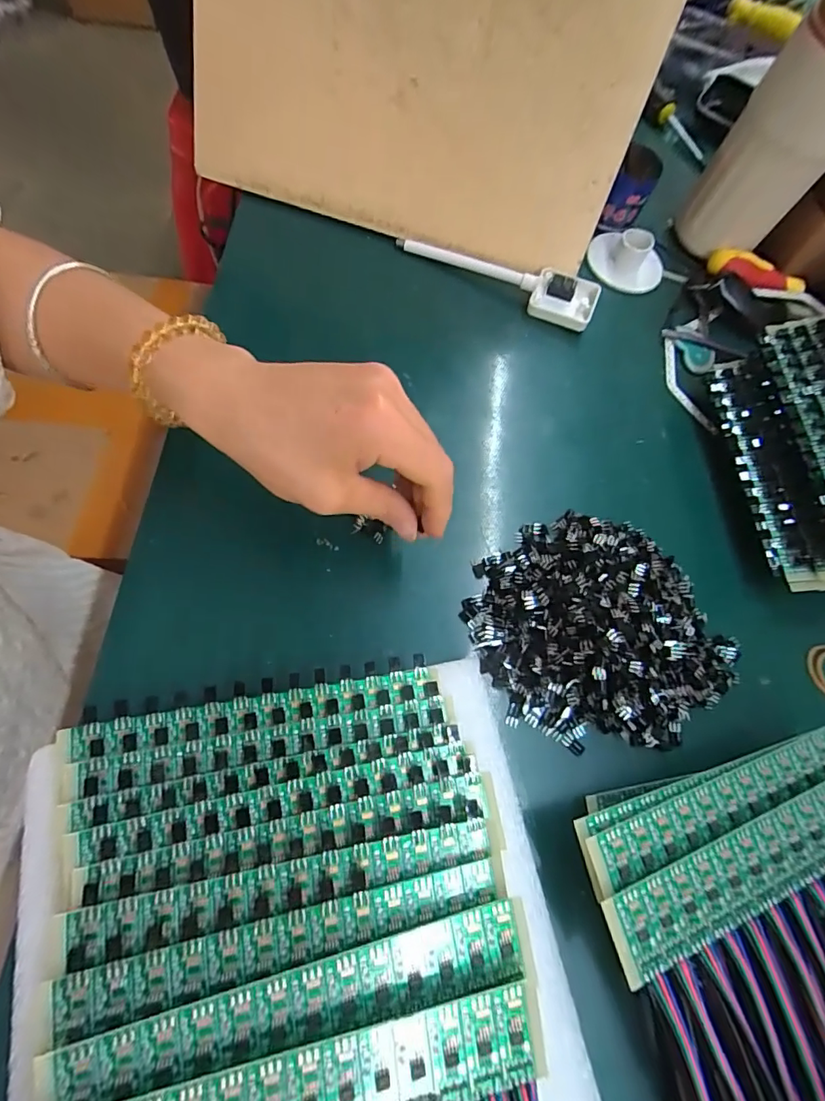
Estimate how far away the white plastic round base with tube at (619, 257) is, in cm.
41.0
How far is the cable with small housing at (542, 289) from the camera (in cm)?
38.2
